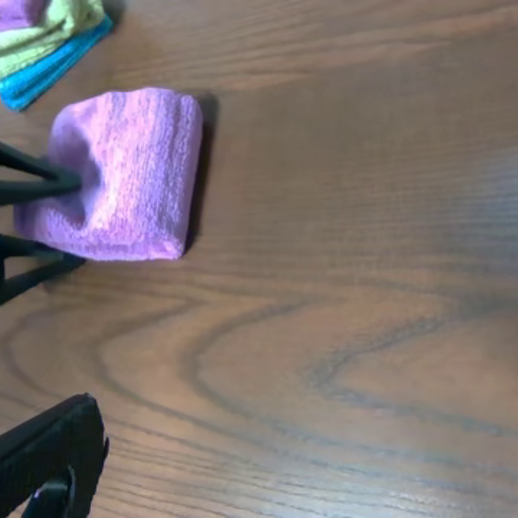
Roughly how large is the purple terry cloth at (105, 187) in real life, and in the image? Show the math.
Physical span ≈ 13.0 cm
Endpoints: (95, 258), (120, 93)
Span in the image = √((120 - 95)² + (258 - 93)²) = 167 px
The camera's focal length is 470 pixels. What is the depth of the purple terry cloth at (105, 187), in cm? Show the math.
Depth = focal length × physical span / span in the image = 470 × 13.0 / 167 = 36.6 cm
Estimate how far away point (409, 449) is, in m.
0.232
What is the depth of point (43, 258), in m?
0.379
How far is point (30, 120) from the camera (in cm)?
51.9
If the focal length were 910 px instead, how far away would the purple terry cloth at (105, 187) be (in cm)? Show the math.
Depth = focal length × physical span / span in the image = 910 × 13.0 / 167 = 70.8 cm
